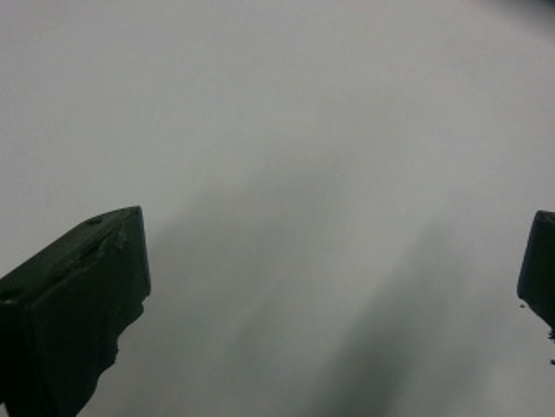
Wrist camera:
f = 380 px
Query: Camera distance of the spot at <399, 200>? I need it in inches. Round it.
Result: Around 6 inches
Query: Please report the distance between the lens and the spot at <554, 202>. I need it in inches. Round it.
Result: Around 6 inches
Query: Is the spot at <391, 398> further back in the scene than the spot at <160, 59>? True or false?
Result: False
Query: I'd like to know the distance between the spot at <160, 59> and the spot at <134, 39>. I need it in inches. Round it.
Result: Around 1 inch
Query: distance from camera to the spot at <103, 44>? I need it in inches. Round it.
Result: Around 8 inches
